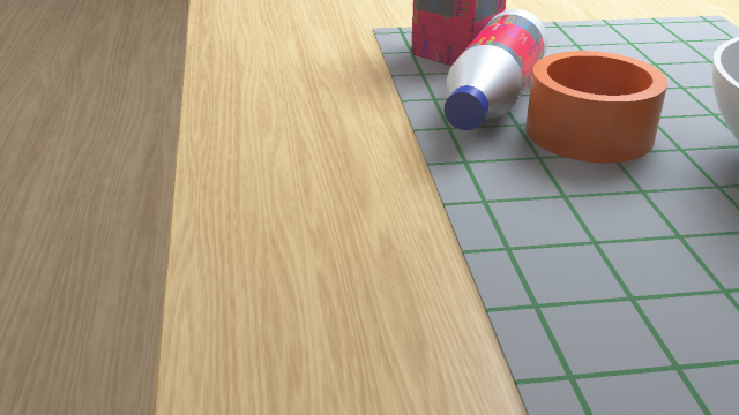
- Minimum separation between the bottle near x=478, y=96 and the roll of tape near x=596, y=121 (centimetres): 0.7 centimeters
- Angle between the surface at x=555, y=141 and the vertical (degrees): 0 degrees
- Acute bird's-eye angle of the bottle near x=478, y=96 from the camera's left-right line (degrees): 68 degrees
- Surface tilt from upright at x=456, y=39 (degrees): 0 degrees
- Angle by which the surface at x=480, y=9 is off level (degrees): 90 degrees
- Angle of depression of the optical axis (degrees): 32 degrees
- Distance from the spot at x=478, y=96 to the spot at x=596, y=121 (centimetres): 8.4 centimeters
